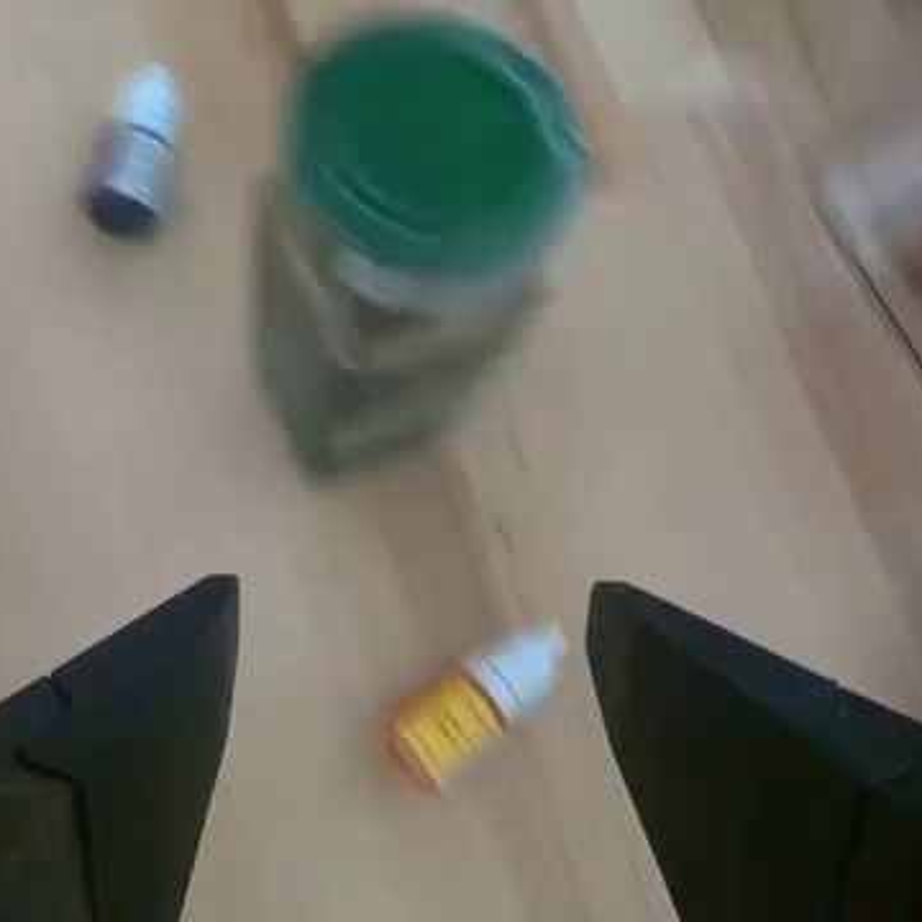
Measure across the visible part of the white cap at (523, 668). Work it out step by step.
Physical size: about 1.6 cm
Edge pixels: (507, 638), (541, 701)
Apparent size = sqrt((541 - 507)^2 + (701 - 638)^2) = 72 px
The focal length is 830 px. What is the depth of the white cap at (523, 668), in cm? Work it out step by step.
Depth = focal length * physical size / apparent size = 830 * 1.6 / 72 = 18.4 cm
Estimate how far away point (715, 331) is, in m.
0.241
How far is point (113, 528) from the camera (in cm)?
20.4
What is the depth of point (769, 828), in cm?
6.8
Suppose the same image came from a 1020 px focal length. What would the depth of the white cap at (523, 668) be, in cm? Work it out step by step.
Depth = focal length * physical size / apparent size = 1020 * 1.6 / 72 = 22.7 cm
